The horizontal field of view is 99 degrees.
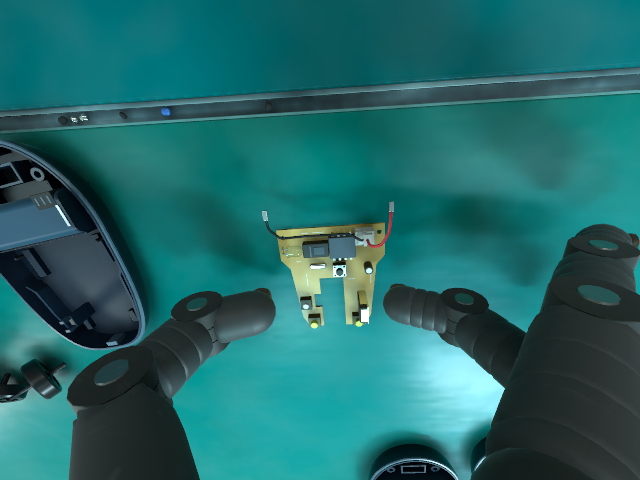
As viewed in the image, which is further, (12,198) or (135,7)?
(12,198)

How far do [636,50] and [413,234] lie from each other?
9.6cm

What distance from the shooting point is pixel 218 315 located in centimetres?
10.6

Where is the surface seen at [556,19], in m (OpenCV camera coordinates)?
(0.079, -0.074, 0.092)

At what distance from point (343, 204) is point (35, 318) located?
0.603 feet

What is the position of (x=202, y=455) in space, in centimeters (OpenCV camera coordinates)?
(-8.6, 15.7, 20.1)

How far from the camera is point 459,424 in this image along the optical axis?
0.573ft

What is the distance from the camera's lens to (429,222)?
0.122 m

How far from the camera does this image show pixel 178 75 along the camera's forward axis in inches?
4.06

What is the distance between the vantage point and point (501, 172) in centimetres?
11.2

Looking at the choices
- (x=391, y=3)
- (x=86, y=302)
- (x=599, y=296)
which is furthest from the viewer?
(x=86, y=302)

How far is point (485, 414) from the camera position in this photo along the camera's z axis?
0.170 meters

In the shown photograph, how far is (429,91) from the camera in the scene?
10.4cm

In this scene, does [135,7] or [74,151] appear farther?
[74,151]

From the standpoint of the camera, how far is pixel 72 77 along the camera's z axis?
10.5 centimetres

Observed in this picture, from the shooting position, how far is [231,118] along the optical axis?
0.109m

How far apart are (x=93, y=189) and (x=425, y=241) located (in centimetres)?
15.0

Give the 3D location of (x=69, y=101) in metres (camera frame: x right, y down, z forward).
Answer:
(-0.099, -0.055, 0.108)

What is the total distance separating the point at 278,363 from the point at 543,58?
18.2 centimetres

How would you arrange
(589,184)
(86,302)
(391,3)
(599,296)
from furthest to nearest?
(86,302) → (589,184) → (391,3) → (599,296)

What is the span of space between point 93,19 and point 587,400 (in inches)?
6.56

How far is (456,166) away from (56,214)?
0.531ft
